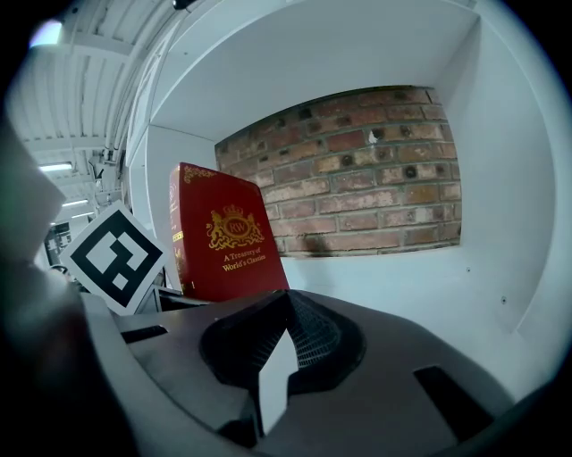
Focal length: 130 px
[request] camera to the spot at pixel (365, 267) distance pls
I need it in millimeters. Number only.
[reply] 312
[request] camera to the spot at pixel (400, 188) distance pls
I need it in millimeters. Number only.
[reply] 299
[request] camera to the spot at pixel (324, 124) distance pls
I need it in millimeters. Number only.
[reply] 336
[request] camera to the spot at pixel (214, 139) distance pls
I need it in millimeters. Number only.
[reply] 389
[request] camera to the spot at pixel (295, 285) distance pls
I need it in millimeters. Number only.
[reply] 391
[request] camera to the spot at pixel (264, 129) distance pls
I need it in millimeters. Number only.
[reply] 410
